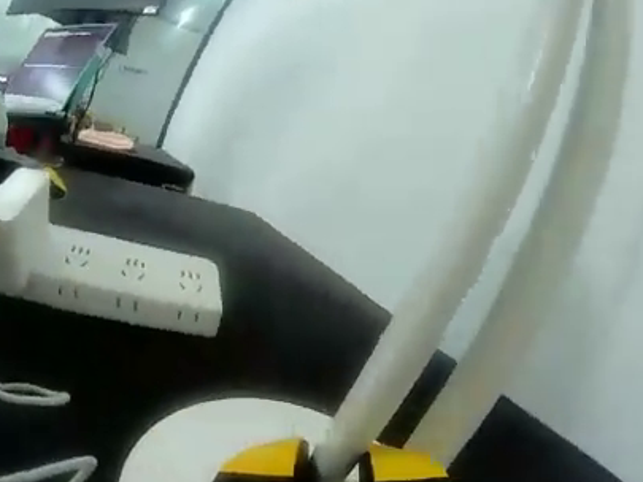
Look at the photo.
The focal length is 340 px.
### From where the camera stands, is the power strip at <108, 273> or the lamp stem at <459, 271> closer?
The lamp stem

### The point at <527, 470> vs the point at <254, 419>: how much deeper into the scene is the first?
~1.4 inches

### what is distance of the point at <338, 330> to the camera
~13.1 inches

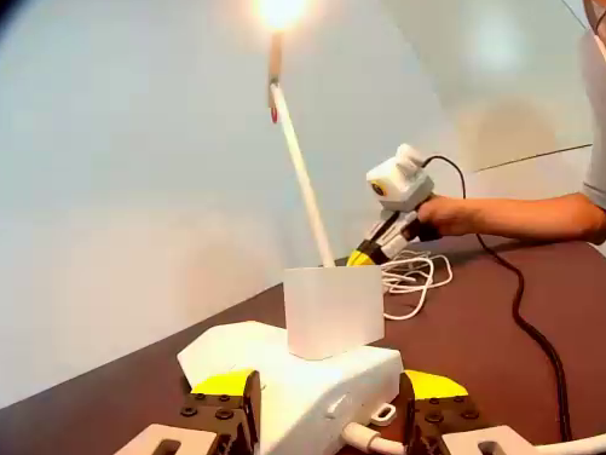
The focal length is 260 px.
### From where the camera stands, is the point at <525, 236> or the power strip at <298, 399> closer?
The power strip at <298, 399>

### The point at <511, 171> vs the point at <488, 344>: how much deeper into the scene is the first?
~14.3 inches

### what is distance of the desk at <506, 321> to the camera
~5.3 inches

